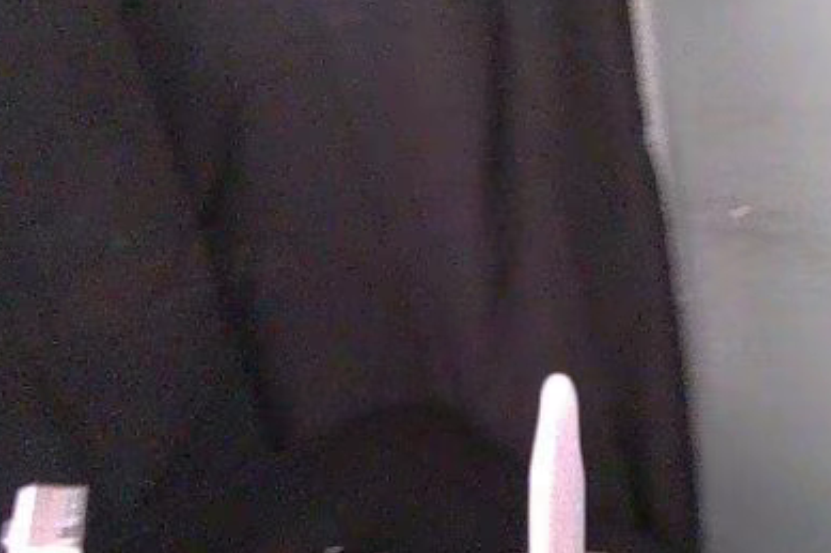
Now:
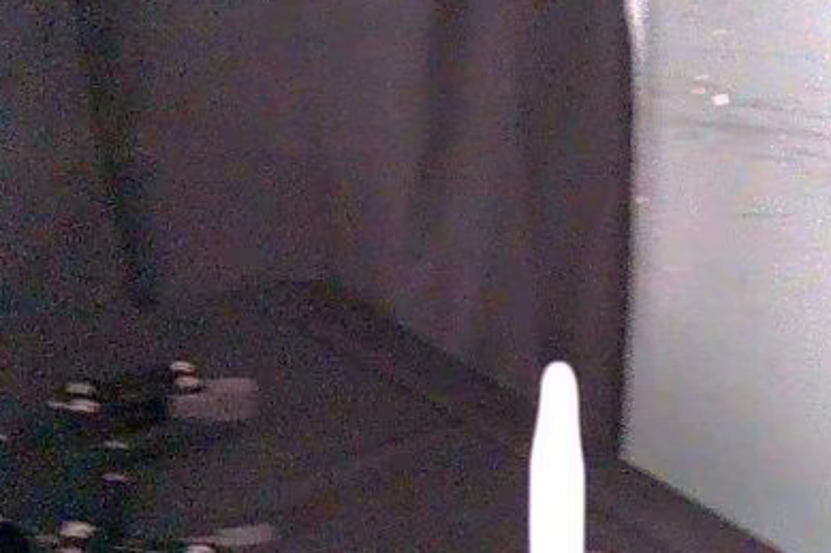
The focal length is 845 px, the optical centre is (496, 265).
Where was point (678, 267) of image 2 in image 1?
[726, 353]
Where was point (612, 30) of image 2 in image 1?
[636, 157]
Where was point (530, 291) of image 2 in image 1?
[599, 386]
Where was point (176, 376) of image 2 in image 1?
out of view
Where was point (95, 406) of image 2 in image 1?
out of view
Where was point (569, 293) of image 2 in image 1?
[633, 385]
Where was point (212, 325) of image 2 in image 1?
[335, 460]
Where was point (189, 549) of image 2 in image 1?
out of view
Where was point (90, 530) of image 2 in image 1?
out of view
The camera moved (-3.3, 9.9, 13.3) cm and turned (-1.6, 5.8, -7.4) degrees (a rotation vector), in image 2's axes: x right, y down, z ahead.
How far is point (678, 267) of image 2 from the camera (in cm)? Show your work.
Match in image 1: (726, 353)
Lens distortion: small
Without the rotation = (726, 353) rotated by (1.6, -5.8, 7.4) degrees = (625, 350)
Disparity in y = 350 - 267 = 83 px
Pixels from centre = 350 - 265 = 85 px
Depth = (focal length · move down - pixels from centre · move ahead) / disparity = (845 · 9.9 - 85 · 13.3) / 83 = (8365.5 - 1130.5) / 83 = 7235 / 83 = 87.2 cm
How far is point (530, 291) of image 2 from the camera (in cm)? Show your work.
Match in image 1: (599, 386)
Lens distortion: small
Without the rotation = (599, 386) rotated by (1.6, -5.8, 7.4) degrees = (498, 368)
Disparity in y = 368 - 291 = 77 px
Pixels from centre = 368 - 265 = 103 px
Depth = (focal length · move down - pixels from centre · move ahead) / disparity = (845 · 9.9 - 103 · 13.3) / 77 = (8365.5 - 1369.9) / 77 = 6995.6 / 77 = 90.9 cm
